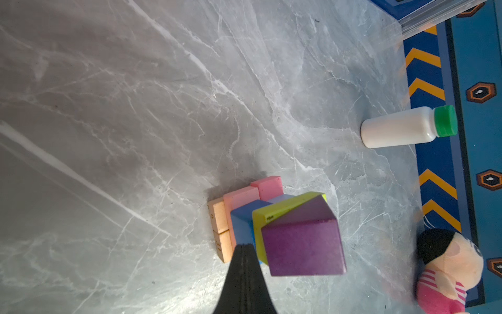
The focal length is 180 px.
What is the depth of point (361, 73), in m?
0.34
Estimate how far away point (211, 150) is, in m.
0.17
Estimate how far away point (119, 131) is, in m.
0.13
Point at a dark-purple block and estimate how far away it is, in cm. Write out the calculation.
Position in the image: (302, 240)
Edge pixels: (265, 248), (339, 233)
Apparent span = sqrt((339 - 265)^2 + (248 - 233)^2) = 76 px
True span ≈ 4.2 cm
Depth = focal length * true span / apparent span = 180 * 4.2 / 76 = 9.9 cm
